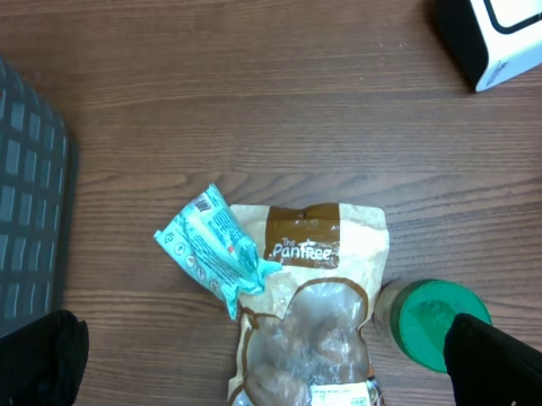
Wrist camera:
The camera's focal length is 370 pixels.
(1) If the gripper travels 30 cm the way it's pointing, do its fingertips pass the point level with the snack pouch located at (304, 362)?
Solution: yep
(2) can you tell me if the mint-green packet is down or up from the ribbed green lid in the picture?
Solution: up
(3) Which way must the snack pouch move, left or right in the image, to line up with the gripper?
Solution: left
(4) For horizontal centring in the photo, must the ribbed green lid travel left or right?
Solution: left
